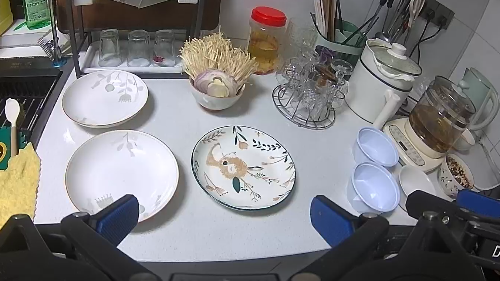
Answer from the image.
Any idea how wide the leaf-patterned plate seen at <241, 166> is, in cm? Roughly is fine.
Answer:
About 18 cm
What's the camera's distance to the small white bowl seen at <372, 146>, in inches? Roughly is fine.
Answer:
About 24 in
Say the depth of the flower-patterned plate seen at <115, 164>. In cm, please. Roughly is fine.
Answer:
About 46 cm
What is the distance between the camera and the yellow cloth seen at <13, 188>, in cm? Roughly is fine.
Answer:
About 37 cm
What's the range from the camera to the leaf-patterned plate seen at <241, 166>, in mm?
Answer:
About 500 mm
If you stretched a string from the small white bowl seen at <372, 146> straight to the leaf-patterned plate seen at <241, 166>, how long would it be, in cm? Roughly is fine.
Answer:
About 35 cm
